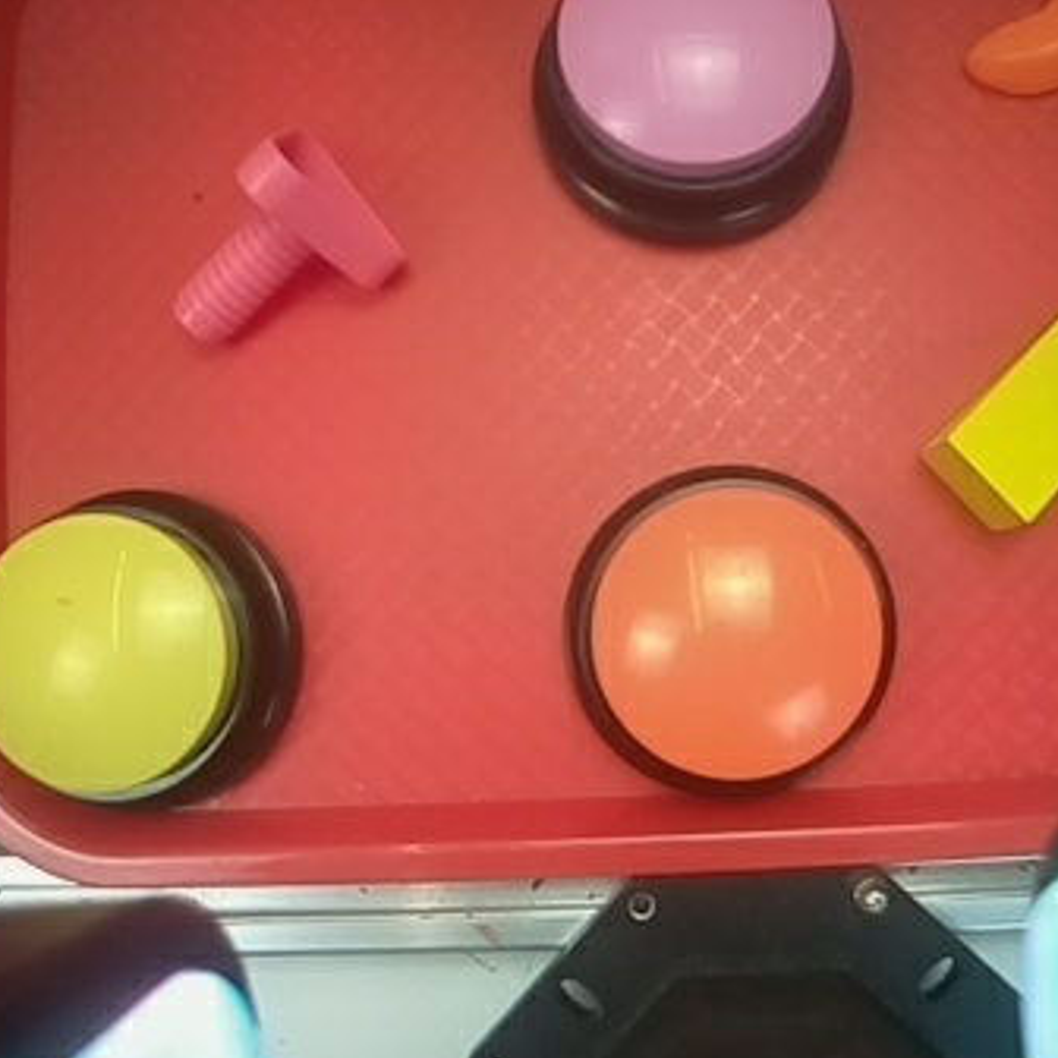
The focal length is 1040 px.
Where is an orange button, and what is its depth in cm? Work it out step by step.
Position in the image: (732, 628)
Opposite edges: (571, 632), (892, 632)
Size in the image = 892 − 571 = 321 px
True size ≈ 7.9 cm
Distance from the camera = focal length × true size ÷ size in the image = 1040 × 7.9 ÷ 321 = 25.6 cm
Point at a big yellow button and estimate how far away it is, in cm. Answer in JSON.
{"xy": [99, 656], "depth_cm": 24.7}
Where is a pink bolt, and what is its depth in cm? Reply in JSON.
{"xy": [278, 231], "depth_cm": 26.8}
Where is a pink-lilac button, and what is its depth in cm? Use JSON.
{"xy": [691, 48], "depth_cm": 25.9}
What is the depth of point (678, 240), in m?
0.289
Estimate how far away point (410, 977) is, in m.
0.281
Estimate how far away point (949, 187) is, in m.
0.293
